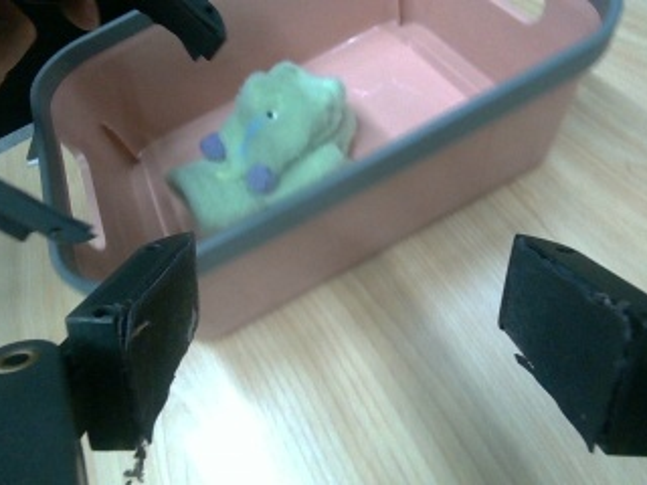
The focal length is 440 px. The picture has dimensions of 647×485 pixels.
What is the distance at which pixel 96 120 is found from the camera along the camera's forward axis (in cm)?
28.6

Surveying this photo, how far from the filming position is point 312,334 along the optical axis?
23.0 centimetres

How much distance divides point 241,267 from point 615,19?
18.2 cm

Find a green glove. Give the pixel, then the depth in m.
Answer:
(273, 136), 0.239 m

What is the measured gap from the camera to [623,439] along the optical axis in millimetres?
72

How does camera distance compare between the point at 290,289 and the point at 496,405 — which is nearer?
the point at 496,405

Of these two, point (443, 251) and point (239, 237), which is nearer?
point (239, 237)

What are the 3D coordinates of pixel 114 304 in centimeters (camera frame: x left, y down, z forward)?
(3.4, 1.0, 7.0)

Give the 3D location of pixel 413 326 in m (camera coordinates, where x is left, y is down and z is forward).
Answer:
(-0.045, 0.042, 0.221)

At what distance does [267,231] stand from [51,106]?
0.588 ft

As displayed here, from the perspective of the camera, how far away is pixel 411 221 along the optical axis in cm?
22.7

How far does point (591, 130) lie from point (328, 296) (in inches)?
7.03

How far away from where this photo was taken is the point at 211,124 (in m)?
0.327

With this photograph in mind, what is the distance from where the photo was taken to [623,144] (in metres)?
0.248

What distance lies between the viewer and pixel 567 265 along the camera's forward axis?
0.083 metres

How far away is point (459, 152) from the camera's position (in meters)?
0.195

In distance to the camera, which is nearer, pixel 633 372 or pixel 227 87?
pixel 633 372

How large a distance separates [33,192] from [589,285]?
385 mm
